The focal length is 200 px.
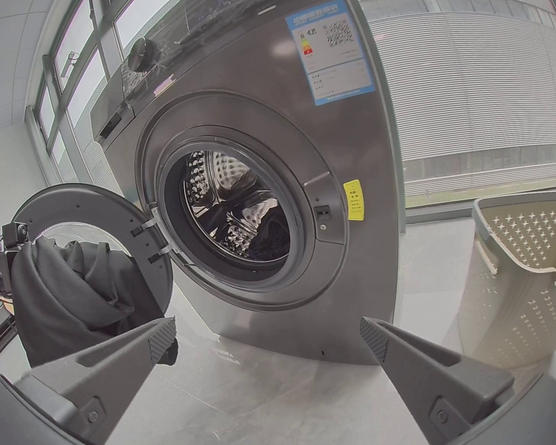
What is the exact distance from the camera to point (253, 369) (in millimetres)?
521

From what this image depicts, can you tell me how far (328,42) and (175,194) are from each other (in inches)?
15.66

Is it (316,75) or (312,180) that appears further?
(312,180)

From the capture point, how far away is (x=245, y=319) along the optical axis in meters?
0.50

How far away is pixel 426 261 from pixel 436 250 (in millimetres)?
82

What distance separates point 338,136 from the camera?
21.1 cm

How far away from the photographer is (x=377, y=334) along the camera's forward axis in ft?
0.27

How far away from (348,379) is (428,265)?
519 mm

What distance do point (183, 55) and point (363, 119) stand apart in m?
0.25

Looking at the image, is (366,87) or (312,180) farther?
(312,180)

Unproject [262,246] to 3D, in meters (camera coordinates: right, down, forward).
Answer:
(-0.037, 0.056, 0.462)

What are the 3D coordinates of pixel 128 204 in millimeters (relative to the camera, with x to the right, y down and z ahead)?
(-336, -40, 376)

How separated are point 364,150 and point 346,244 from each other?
13.2 centimetres

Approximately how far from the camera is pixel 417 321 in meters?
0.49

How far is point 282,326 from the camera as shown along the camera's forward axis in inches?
17.89

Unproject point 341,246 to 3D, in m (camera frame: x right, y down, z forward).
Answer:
(0.094, 0.036, 0.284)

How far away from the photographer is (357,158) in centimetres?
21.6

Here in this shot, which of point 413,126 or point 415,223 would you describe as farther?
point 415,223

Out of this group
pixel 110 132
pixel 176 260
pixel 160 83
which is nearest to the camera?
pixel 160 83

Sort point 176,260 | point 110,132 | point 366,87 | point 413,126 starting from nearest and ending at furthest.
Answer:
1. point 366,87
2. point 110,132
3. point 176,260
4. point 413,126

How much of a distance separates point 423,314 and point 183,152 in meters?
0.76

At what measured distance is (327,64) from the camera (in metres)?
0.17

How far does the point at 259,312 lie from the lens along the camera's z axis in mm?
458
